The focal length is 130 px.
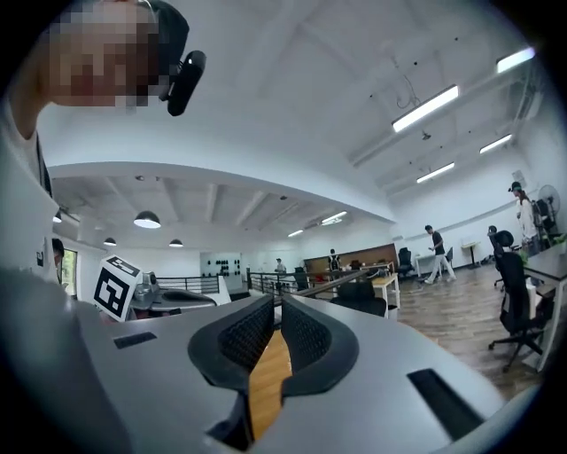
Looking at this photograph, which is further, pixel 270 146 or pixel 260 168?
pixel 270 146

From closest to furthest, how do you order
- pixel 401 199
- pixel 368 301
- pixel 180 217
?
pixel 368 301
pixel 401 199
pixel 180 217

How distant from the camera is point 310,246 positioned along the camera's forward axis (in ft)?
21.66

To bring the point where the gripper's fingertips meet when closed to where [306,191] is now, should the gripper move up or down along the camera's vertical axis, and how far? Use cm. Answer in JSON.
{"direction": "up", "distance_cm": 48.6}

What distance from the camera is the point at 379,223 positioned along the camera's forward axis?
442.6 centimetres

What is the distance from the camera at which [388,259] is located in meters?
4.07

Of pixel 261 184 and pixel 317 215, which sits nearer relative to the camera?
pixel 261 184

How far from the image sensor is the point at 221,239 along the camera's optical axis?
19.555ft

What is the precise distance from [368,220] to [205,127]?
18.502 feet

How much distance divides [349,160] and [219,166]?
2948mm

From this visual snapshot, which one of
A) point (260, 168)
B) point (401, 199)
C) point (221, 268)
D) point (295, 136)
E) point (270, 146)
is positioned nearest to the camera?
point (260, 168)

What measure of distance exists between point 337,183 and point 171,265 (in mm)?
6602

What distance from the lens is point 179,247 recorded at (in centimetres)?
494.0

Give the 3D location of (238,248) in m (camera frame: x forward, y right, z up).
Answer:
(6.280, -2.135, -1.050)

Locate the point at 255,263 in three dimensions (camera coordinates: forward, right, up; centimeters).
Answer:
(641.8, -134.1, -181.5)

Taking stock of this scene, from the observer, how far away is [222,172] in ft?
3.63

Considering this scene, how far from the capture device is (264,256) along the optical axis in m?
6.51

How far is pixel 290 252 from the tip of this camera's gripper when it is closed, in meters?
6.94

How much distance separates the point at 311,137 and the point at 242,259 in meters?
5.94

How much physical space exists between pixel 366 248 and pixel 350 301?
4573mm

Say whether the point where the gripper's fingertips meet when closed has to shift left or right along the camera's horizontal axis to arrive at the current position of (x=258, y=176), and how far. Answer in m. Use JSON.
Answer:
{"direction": "left", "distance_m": 0.238}

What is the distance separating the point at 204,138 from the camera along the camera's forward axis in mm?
1077

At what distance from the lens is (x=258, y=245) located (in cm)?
671.7

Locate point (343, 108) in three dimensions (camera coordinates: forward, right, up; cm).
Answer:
(170.0, 102.1, 199.8)

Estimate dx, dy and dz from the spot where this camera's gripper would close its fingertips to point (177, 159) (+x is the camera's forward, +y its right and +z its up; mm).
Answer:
(797, -897, 639)

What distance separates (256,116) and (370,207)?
9.365 ft
